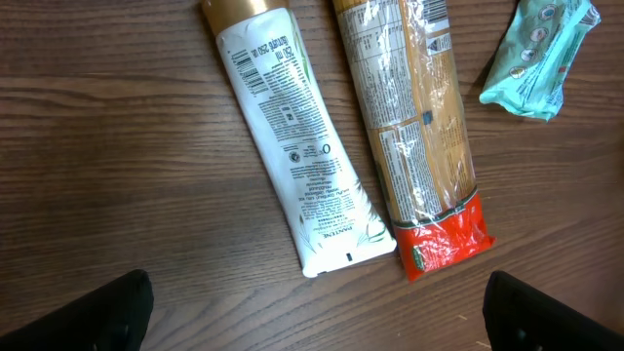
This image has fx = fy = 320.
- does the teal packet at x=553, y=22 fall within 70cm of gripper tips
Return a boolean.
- true
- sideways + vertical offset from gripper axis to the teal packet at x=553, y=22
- right 19.8cm and up 7.2cm
